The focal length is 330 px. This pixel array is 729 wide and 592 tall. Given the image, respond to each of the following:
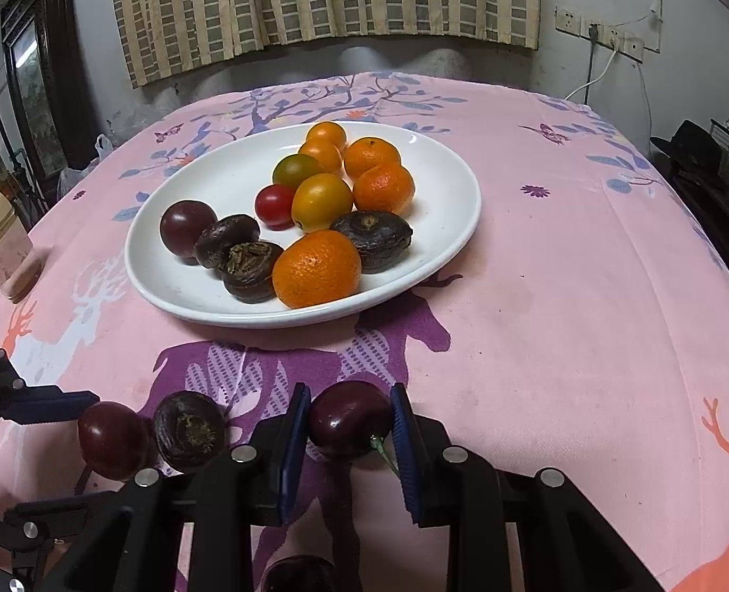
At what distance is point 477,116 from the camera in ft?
1.27

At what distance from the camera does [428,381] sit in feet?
0.48

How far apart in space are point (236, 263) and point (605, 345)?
20.8cm

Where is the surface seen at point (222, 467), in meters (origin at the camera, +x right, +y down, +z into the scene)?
(-0.035, 0.042, 0.068)

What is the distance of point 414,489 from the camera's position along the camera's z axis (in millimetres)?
69

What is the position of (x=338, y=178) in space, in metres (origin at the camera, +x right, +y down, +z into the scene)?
(-0.016, -0.075, 0.200)

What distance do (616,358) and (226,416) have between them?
20.6 cm

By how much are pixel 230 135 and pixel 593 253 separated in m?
0.44

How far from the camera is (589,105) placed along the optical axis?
0.74 metres

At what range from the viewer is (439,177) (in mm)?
240

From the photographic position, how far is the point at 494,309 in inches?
6.65

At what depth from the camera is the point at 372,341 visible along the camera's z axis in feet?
0.53

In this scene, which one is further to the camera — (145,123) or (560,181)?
(145,123)

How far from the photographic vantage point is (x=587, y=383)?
0.434 feet

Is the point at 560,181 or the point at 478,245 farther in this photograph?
the point at 560,181

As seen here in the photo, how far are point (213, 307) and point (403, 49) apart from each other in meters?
1.02

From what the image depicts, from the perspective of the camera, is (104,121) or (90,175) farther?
(104,121)
